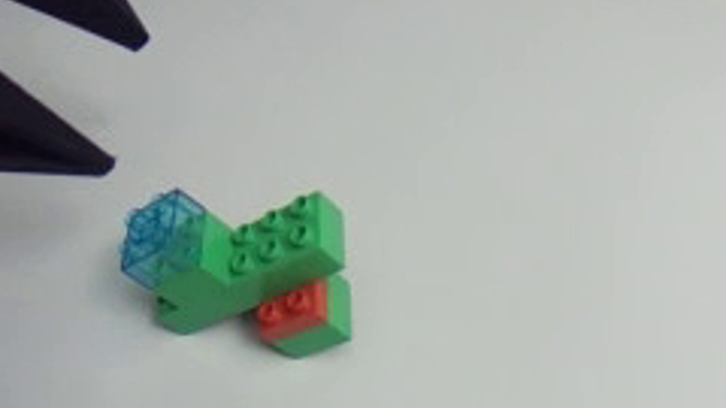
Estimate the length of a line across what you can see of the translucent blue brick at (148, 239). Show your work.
Actual span ≈ 4.3 cm
Edges: (126, 274), (181, 191)
Span in the image = sqrt((181 - 126)^2 + (274 - 191)^2) = 100 px
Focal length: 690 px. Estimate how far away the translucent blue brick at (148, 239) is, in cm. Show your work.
Distance from the camera = focal length * actual span / span in the image = 690 * 4.3 / 100 = 29.7 cm
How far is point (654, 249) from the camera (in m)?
0.34
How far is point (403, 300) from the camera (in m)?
0.34
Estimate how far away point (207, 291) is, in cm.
30.1
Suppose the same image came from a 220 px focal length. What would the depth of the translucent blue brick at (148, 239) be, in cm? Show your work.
Distance from the camera = focal length * actual span / span in the image = 220 * 4.3 / 100 = 9.5 cm
